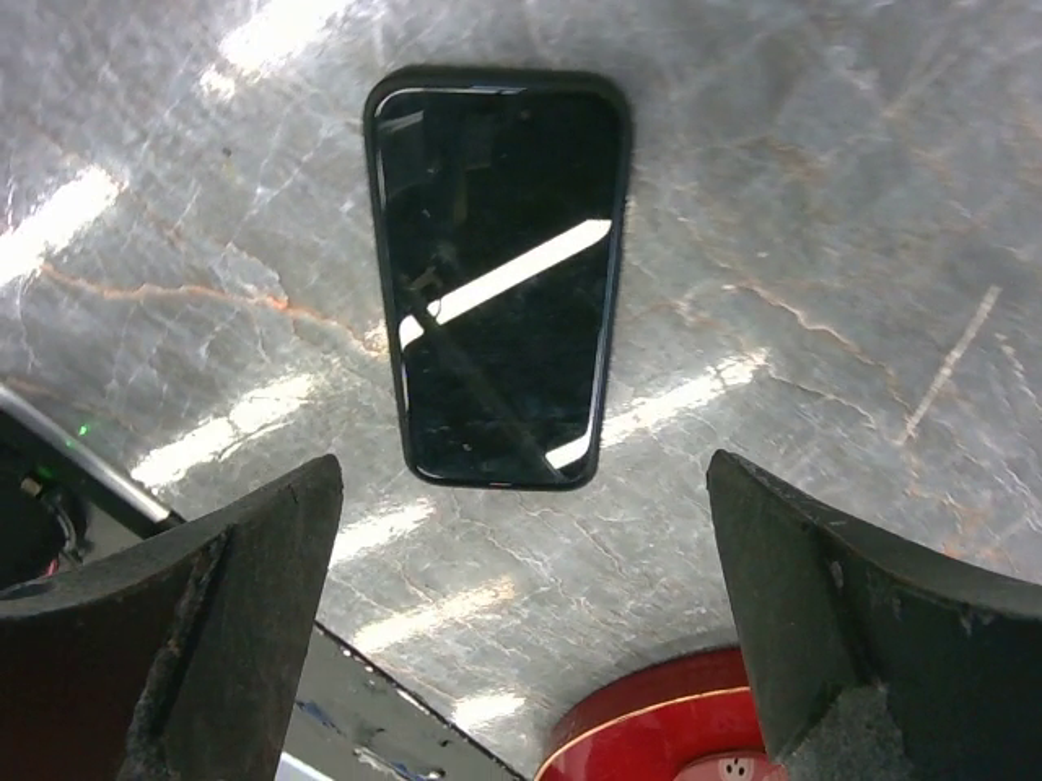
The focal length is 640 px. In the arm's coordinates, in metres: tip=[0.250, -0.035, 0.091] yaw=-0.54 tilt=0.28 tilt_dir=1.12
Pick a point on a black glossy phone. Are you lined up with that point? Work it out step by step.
Black glossy phone: pixel (500, 166)
Where the gripper would land: (531, 314)
Gap right in the picture ≈ -0.010 m
Gap up in the picture ≈ 0.049 m
Picture right, in the arm's axes = (cos(yaw), sin(yaw)) = (cos(-0.54), sin(-0.54)) = (0.858, -0.514)
Picture up, in the arm's axes = (-sin(yaw), cos(yaw)) = (0.514, 0.858)
Move = gap right × picture right + gap up × picture up = -0.010 × (0.858, -0.514) + 0.049 × (0.514, 0.858) = (0.017, 0.047) m
New position = tip + move = (0.250, -0.035) + (0.017, 0.047) = (0.267, 0.012) m
Length of the move = √(0.017² + 0.047²) = 0.050 m
Lined up (within 0.02 m)? 0.050 ≥ 0.02, so no
